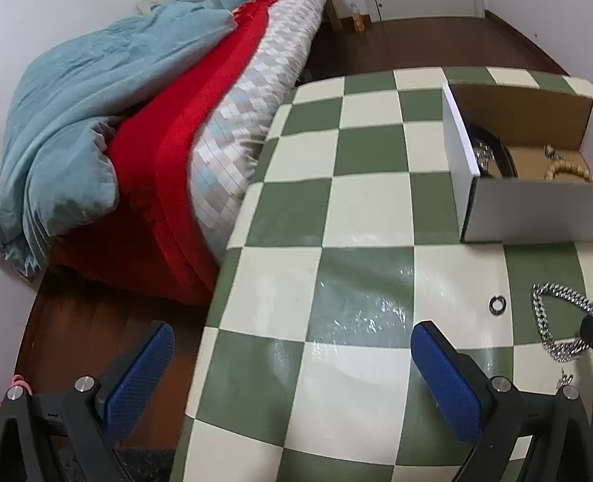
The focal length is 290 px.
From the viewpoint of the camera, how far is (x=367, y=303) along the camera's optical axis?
0.647 ft

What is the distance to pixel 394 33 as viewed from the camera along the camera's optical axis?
143.4cm

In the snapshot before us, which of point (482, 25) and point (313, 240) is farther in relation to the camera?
point (482, 25)

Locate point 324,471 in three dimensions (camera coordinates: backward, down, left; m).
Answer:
(-0.140, 0.147, -0.019)

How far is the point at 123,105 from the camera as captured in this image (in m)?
0.452

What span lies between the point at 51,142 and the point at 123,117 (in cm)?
18.0

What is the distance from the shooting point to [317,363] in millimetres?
185

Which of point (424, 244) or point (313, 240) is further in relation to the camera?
point (313, 240)

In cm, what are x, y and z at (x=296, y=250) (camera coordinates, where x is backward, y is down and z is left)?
(-24.2, 0.8, 0.0)

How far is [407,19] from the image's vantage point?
61.23 inches

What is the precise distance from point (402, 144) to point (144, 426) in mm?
910

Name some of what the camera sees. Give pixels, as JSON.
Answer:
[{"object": "chain", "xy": [563, 318]}]

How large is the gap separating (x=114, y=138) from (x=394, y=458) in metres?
0.582

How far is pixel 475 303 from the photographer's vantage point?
0.168m

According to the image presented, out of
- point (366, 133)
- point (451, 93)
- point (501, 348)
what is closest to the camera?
point (501, 348)

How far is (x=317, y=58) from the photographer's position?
4.804 feet

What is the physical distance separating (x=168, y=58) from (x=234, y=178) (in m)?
0.411

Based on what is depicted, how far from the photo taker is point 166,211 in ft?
1.184
